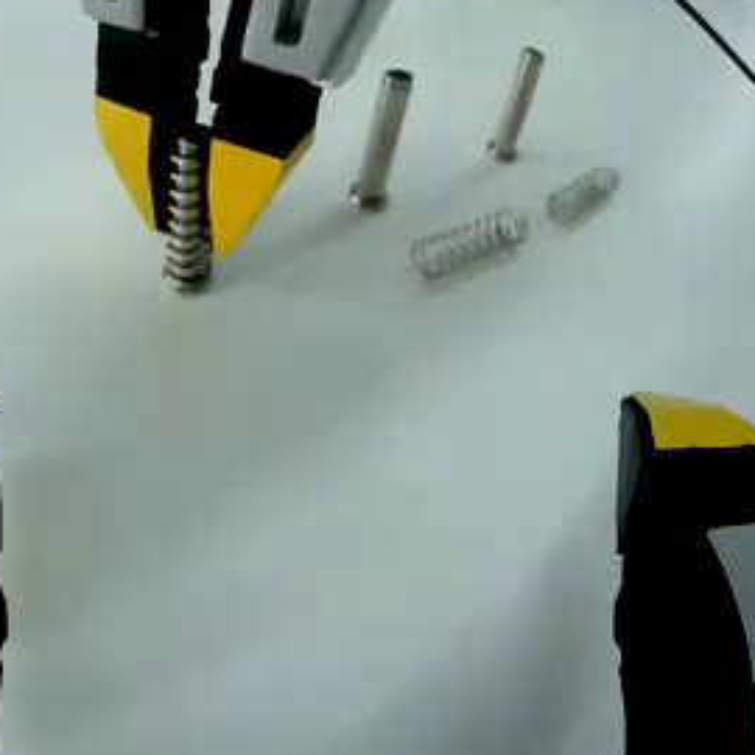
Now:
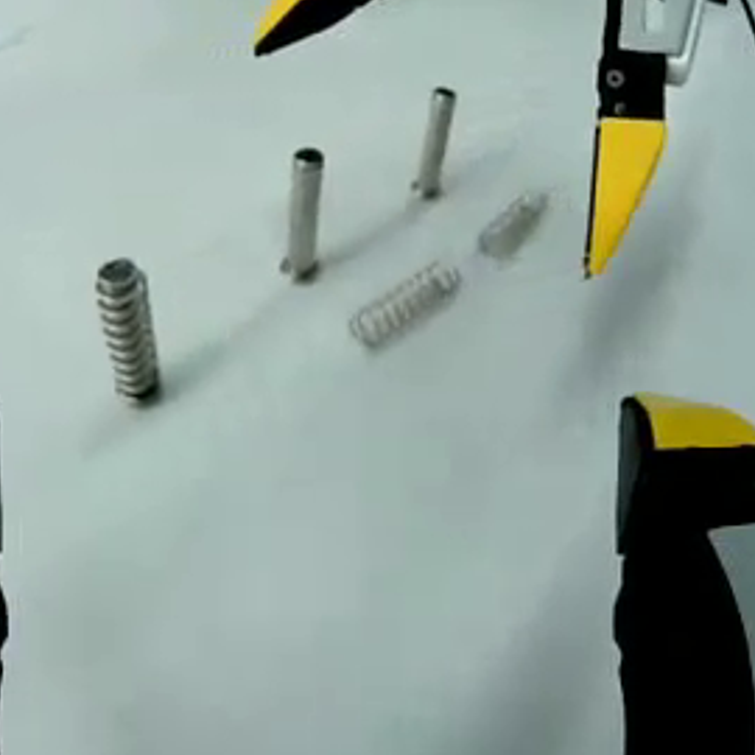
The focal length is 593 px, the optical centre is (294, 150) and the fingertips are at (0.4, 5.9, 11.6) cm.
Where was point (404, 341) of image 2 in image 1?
[462, 285]
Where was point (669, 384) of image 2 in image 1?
[690, 383]
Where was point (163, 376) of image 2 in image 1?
[215, 268]
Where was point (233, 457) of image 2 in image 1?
[274, 359]
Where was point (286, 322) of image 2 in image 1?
[347, 243]
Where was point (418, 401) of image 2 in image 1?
[469, 344]
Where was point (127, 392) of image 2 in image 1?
[175, 275]
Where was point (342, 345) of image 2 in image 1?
[401, 274]
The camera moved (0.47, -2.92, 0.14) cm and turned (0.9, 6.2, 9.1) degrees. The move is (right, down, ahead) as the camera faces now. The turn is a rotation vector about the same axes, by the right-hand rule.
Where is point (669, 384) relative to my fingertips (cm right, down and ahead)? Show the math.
Same point in image 1: (690, 383)
Lens distortion: too large to triangulate
Depth by eye ≈ 19.2 cm
Right of the camera ≈ 15.3 cm
Down from the camera ≈ 9.5 cm
Offset = (right, down, depth) − fingertips = (15.3, 9.5, 19.2) − (0.4, 5.9, 11.6) = (14.9, 3.6, 7.6) cm
Between the fingers? no
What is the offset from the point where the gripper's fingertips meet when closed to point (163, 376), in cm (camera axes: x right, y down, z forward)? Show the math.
Same point in image 1: (215, 268)
Lens distortion: too large to triangulate
Depth by eye ≈ 19.6 cm
Right of the camera ≈ -4.6 cm
Down from the camera ≈ 8.0 cm
Offset = (right, down, depth) − fingertips = (-4.6, 8.0, 19.6) − (0.4, 5.9, 11.6) = (-5.0, 2.1, 8.0) cm
Between the fingers? no
